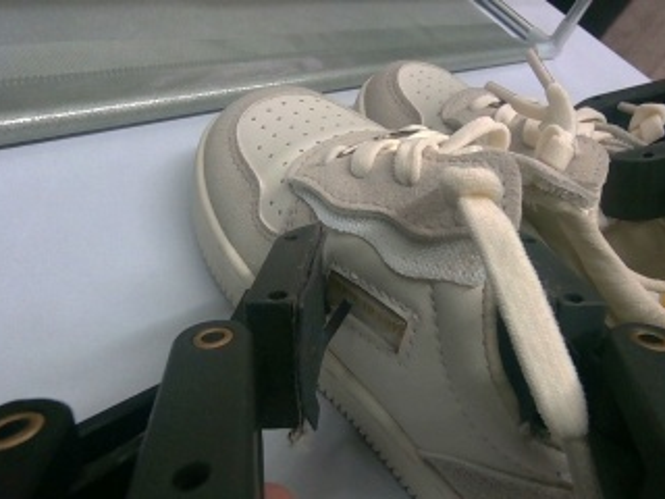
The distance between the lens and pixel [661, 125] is 16 centimetres.
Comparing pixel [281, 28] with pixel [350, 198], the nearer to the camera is pixel [350, 198].
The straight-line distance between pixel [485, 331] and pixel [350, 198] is 4 centimetres.
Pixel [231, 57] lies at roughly 21 centimetres from the camera.
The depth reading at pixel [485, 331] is 8 centimetres.
